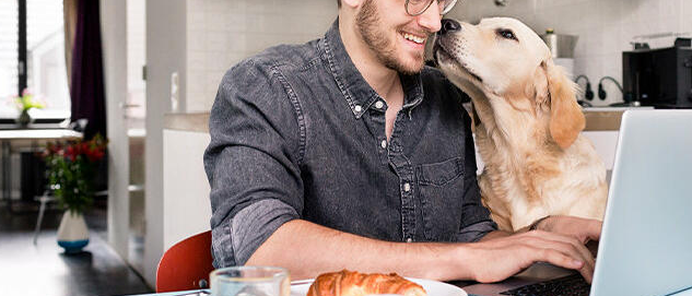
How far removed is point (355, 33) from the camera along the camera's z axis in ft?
4.89

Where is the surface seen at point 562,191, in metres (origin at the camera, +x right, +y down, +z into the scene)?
(0.39, 0.08, 1.51)

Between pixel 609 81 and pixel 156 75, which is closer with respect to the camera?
pixel 609 81

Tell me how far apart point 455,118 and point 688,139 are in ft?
2.25

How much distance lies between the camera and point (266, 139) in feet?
4.23

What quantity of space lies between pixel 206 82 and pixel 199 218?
0.98 metres

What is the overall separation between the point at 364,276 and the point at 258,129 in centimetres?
49

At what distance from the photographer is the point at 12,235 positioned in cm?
694

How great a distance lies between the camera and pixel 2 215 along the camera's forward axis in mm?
8306

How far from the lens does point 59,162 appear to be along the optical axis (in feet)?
20.1

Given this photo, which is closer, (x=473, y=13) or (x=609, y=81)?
(x=609, y=81)

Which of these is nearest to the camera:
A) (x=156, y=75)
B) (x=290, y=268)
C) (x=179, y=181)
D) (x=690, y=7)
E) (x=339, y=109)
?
(x=290, y=268)

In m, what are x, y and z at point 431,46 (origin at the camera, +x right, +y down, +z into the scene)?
(0.16, -0.19, 1.59)

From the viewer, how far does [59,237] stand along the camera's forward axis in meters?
6.08

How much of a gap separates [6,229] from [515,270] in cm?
695

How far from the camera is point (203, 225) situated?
3161 mm

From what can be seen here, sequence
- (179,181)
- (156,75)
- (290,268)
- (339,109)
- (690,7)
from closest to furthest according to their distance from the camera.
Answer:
(290,268) < (339,109) < (690,7) < (179,181) < (156,75)

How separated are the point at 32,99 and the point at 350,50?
341 inches

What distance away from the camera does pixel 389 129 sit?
1.49 metres

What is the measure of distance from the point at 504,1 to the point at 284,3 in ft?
3.67

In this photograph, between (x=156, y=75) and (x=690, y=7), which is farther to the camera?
(x=156, y=75)

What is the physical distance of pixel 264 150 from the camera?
127 centimetres

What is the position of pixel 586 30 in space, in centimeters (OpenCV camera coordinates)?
(95, -47, 328)
